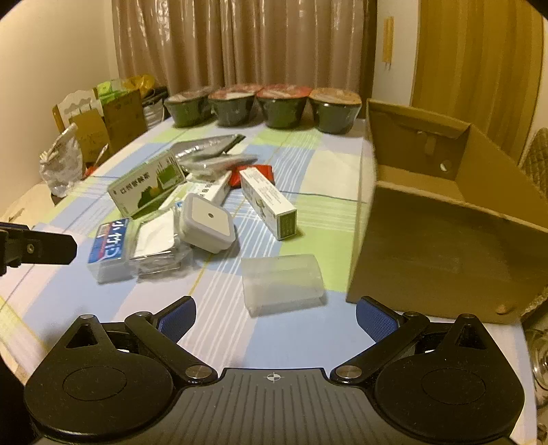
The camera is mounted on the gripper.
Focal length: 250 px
Which is closer to the camera if you compare pixel x=309, y=60 and pixel x=110, y=275?
A. pixel x=309, y=60
B. pixel x=110, y=275
-> B. pixel x=110, y=275
Which is closer to the camera if you compare pixel x=241, y=225 and pixel x=181, y=140?
A. pixel x=181, y=140
B. pixel x=241, y=225
-> B. pixel x=241, y=225
Which is closer to the camera if you compare pixel x=195, y=247 and pixel x=302, y=206?
A. pixel x=195, y=247
B. pixel x=302, y=206
-> A. pixel x=195, y=247
Say the depth of pixel x=486, y=272.
A. 7 cm
B. 16 cm
C. 3 cm
-> B. 16 cm
how far away is pixel x=302, y=206 from pixel x=241, y=225
A. 2 cm
B. 4 cm
C. 6 cm
D. 9 cm
-> D. 9 cm
